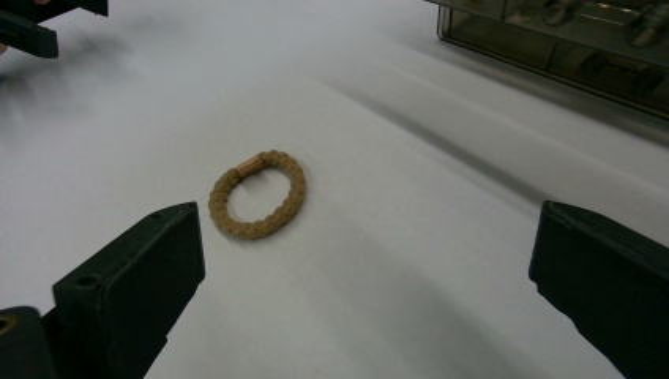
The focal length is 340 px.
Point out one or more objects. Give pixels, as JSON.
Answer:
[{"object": "ring", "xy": [256, 195]}]

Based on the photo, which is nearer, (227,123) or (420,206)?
(420,206)

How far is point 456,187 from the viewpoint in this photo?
174mm

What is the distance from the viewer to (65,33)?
396mm

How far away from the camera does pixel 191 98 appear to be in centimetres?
26.5

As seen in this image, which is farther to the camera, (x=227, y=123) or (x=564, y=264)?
(x=227, y=123)

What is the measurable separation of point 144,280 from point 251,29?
1.007 feet

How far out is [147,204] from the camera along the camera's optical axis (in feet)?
0.666

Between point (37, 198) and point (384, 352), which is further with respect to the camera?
point (37, 198)

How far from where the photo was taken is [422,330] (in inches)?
5.32

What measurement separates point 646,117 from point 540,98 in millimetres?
51

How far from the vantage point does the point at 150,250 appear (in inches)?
2.71

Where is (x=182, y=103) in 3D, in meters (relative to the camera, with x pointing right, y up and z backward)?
(-0.117, 0.066, -0.263)

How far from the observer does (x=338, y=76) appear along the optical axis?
0.819 ft

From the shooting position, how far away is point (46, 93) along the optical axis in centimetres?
31.2

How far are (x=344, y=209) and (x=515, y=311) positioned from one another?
0.286ft

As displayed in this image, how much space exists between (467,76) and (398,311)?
0.537 feet

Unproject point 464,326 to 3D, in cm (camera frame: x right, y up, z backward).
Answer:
(5.1, -5.4, -13.4)
